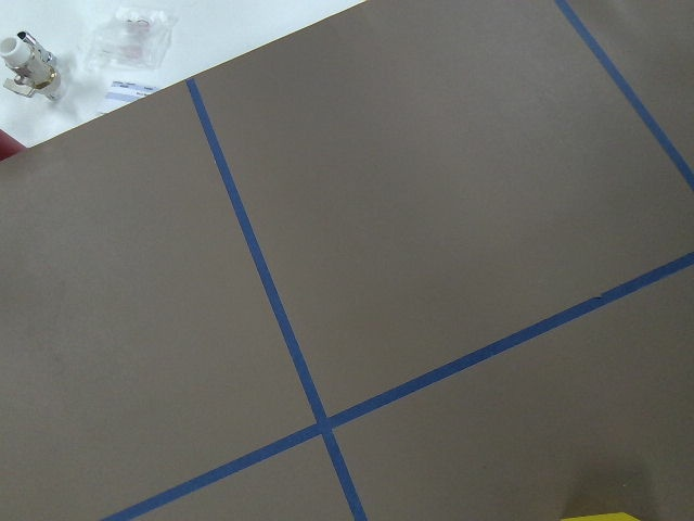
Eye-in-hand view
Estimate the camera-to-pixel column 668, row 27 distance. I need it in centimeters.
51.5 cm
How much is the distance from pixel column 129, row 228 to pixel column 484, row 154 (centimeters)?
36.8 cm
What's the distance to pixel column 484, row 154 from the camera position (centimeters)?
49.9 cm
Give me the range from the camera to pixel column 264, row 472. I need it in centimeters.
43.9 cm
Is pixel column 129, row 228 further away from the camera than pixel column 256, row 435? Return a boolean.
True
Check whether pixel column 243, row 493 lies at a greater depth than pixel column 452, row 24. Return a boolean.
False
